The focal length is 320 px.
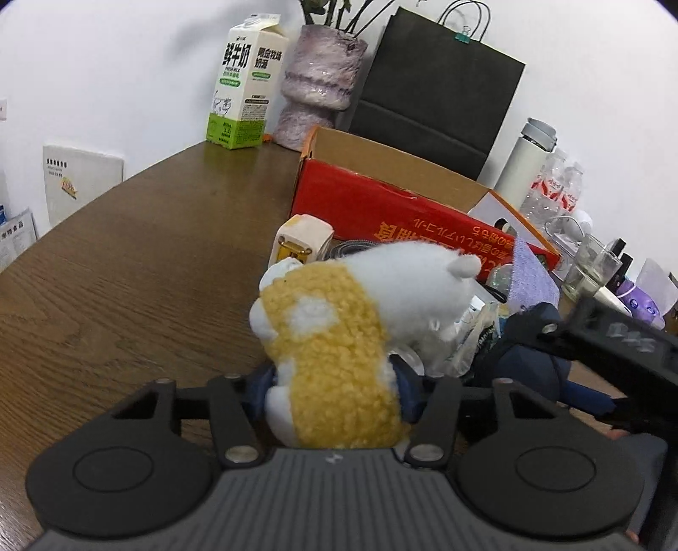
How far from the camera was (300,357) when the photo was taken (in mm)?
117

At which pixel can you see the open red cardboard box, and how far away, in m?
[382,204], 0.295 m

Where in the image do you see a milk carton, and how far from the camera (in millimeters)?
[246, 85], 394 millimeters

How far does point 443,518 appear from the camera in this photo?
41 mm

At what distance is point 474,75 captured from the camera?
430mm

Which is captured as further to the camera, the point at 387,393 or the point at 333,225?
the point at 333,225

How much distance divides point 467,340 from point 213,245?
0.20 metres

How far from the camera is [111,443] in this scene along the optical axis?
0.171 ft

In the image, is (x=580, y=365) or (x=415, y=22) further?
(x=415, y=22)

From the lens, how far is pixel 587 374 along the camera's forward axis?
27.3 cm

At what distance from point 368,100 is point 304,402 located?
1.727ft

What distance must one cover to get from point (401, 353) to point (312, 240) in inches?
4.24

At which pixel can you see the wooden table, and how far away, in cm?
(140, 271), 19.8 cm

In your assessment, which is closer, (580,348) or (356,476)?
(356,476)

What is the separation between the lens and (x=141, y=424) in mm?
62

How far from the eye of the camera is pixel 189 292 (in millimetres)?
199

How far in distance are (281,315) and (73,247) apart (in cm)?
20.1

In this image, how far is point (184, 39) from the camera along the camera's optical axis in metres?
0.51

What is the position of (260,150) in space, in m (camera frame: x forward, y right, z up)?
(0.492, -0.126, 0.225)

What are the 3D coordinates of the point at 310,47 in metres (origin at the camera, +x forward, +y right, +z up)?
(0.425, -0.042, 0.399)

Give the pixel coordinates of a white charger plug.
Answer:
(301, 242)
